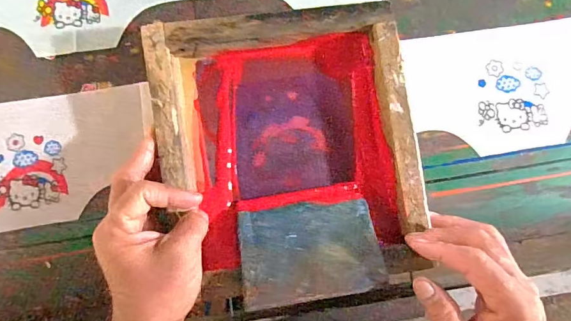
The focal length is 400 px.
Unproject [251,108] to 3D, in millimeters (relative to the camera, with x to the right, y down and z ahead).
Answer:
(-35, -54, 416)

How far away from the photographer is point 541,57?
0.433 m

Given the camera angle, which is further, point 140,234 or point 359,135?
point 359,135

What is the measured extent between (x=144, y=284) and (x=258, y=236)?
10.6 centimetres

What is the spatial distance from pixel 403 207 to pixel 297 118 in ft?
0.454

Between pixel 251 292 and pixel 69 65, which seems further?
pixel 69 65

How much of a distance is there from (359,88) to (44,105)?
338 millimetres

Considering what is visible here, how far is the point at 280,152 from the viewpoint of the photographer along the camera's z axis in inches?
16.42

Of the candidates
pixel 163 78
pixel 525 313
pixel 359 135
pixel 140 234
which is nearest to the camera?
pixel 525 313

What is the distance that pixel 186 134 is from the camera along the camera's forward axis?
0.414 m

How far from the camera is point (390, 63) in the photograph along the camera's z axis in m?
0.370

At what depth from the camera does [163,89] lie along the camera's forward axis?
14.69 inches

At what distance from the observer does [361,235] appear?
36.9 cm

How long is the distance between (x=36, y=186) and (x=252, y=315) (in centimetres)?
26.1

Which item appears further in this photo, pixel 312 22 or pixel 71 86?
pixel 71 86

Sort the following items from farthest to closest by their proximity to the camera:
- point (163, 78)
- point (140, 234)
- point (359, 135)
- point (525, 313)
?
1. point (359, 135)
2. point (163, 78)
3. point (140, 234)
4. point (525, 313)

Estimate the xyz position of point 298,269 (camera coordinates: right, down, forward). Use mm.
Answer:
(12, 96, 356)

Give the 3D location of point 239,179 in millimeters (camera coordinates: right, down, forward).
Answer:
(-47, 20, 414)

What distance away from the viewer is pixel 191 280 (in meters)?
0.330

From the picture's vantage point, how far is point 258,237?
0.379 meters

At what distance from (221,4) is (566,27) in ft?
1.255

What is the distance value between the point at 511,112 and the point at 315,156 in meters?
0.216

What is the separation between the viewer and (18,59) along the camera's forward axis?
445 millimetres
